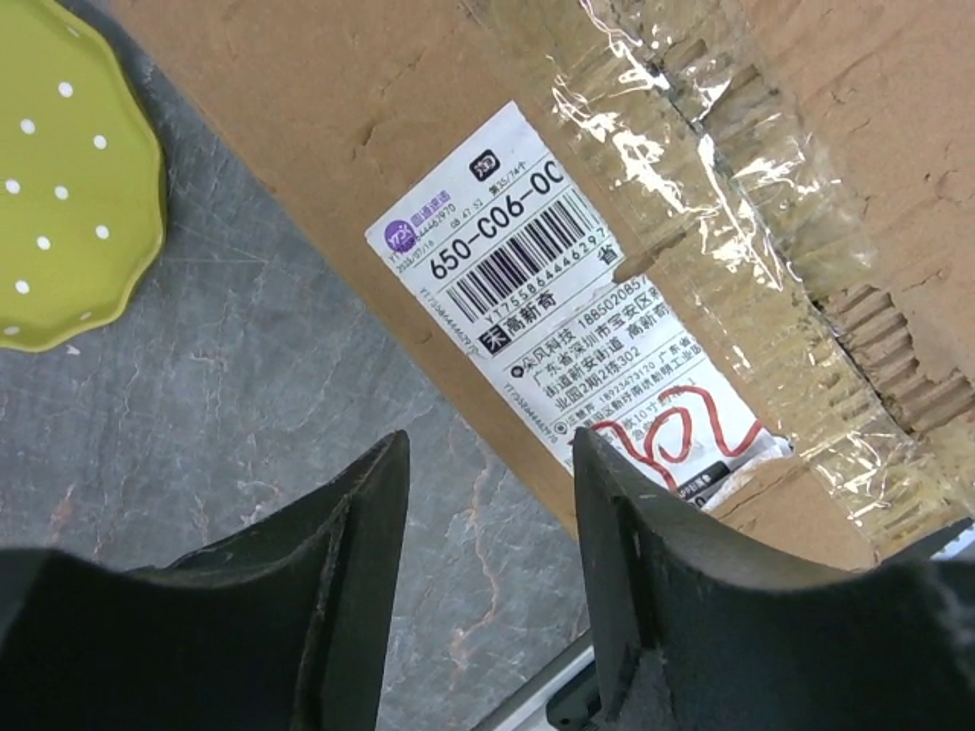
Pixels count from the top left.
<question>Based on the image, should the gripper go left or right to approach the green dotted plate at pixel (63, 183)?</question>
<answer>Left</answer>
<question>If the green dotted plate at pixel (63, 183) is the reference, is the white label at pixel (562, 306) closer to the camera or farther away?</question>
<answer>Closer</answer>
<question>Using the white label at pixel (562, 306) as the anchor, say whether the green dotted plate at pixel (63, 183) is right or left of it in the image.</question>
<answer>Left</answer>
